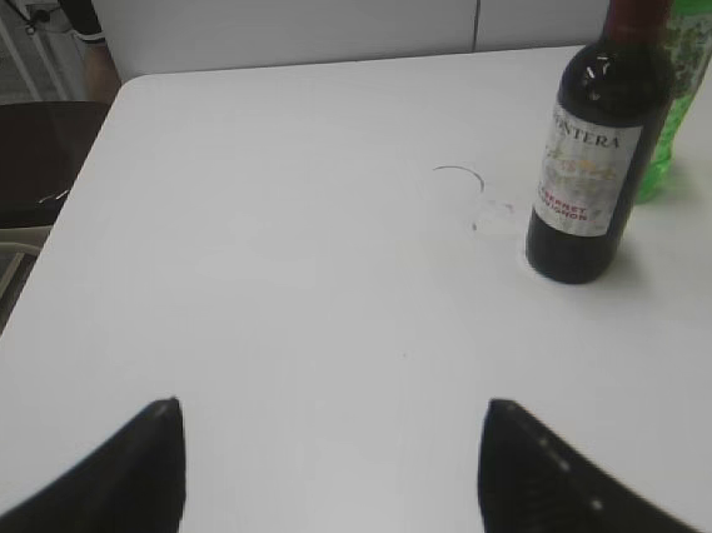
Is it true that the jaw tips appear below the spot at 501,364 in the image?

yes

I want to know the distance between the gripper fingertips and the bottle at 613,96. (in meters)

0.290m

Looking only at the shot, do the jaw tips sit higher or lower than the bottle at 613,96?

lower

